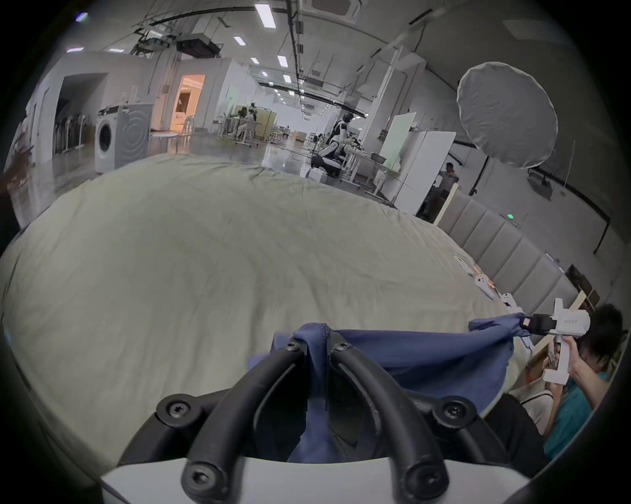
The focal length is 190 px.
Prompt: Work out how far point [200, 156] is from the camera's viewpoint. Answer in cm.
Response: 79.4

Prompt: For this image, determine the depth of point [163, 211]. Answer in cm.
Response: 33.5

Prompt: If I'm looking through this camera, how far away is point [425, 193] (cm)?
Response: 254.8

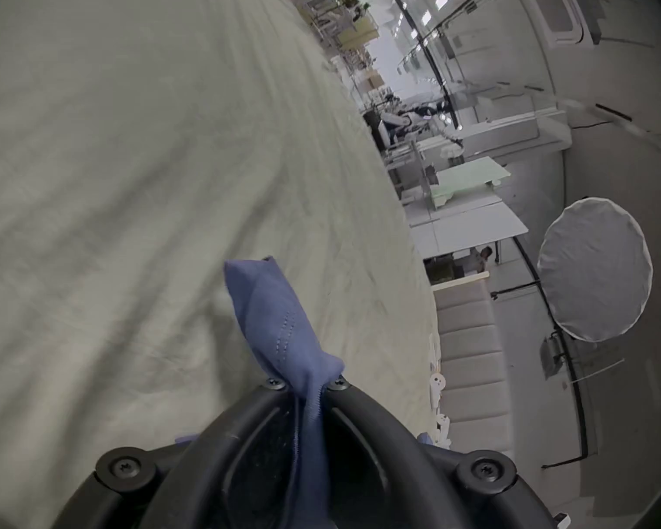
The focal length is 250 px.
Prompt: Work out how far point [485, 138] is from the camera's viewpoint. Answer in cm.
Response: 477.0

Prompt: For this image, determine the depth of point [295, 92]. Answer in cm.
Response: 34.9

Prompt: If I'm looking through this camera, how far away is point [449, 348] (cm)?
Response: 112.6

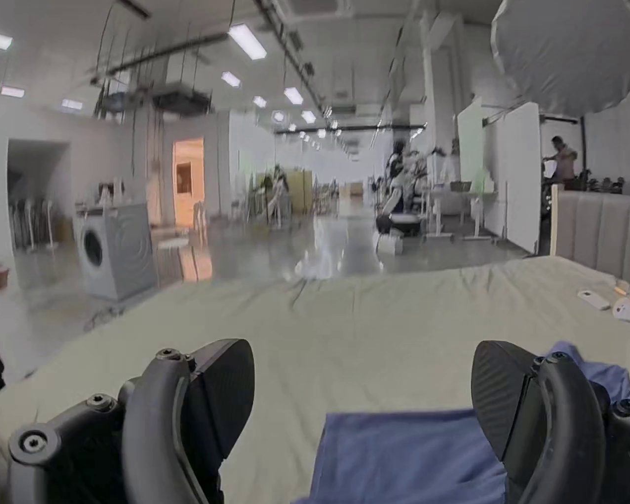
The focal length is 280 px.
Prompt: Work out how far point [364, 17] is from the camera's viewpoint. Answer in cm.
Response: 510.2

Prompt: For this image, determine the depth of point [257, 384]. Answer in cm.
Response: 58.4

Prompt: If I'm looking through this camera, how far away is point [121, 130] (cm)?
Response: 610.1

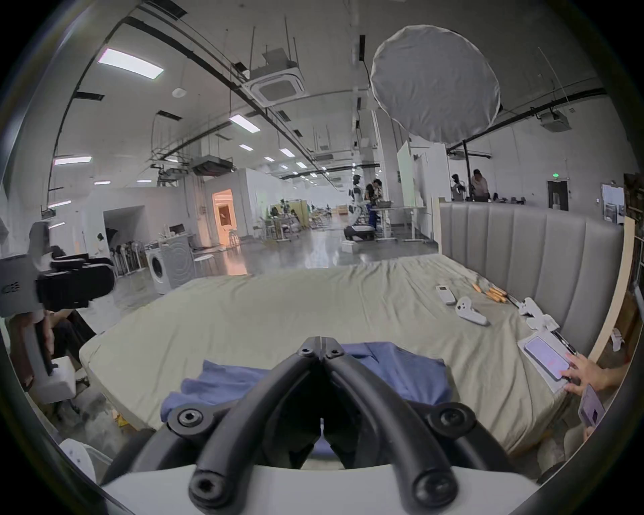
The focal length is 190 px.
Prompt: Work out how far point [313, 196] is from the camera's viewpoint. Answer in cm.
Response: 741.6

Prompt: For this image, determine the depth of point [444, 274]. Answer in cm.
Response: 82.2

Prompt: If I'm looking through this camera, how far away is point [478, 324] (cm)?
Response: 43.9

